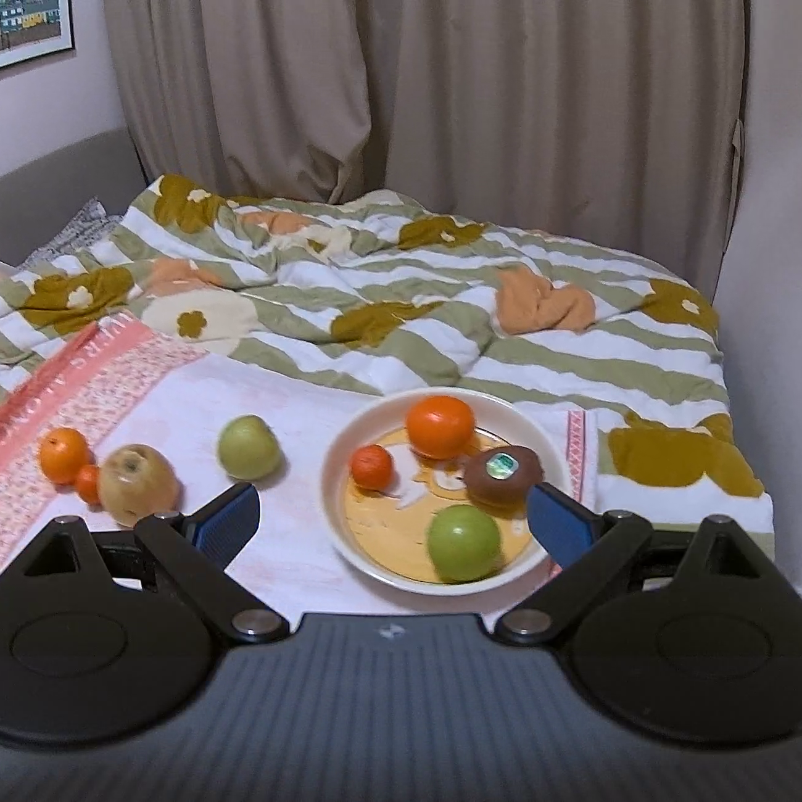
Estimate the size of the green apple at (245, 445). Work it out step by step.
Physical span ≈ 5.5 cm
Edge pixels: (232, 420), (262, 478)
Apparent span = √((262 - 232)² + (478 - 420)²) = 65 px
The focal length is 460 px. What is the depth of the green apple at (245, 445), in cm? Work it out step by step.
Distance = focal length · physical span / apparent span = 460 · 5.5 / 65 = 38.9 cm
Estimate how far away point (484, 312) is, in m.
0.849
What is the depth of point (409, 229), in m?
1.208
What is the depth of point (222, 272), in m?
1.053
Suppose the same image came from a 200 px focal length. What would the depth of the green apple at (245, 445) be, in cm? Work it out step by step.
Distance = focal length · physical span / apparent span = 200 · 5.5 / 65 = 16.9 cm
